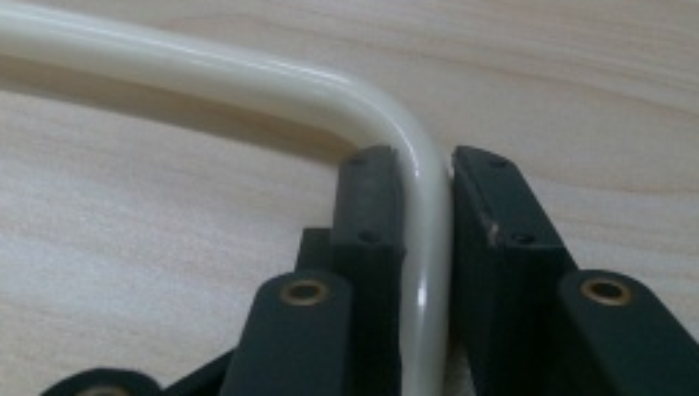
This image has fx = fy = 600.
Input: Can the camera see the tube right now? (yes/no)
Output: yes
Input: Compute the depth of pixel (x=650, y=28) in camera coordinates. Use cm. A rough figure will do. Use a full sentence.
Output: Seen from the camera, pixel (x=650, y=28) lies at a depth of 14 cm.
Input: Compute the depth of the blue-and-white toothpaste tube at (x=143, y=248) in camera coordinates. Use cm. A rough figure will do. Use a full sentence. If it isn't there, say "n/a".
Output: n/a
